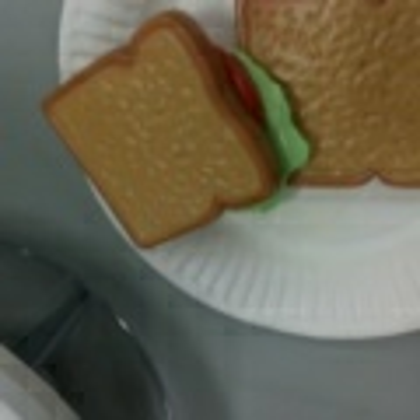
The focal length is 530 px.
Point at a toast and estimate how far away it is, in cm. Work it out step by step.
Pixel: (159, 127)
Edge pixels: (110, 52), (220, 210)
Span in pixels = sqrt((220 - 110)**2 + (210 - 52)**2) = 193 px
True span ~ 7.6 cm
Depth = focal length * true span / span in pixels = 530 * 7.6 / 193 = 20.9 cm
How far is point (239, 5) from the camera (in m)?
0.209
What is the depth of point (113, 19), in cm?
22.9
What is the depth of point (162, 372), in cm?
31.8
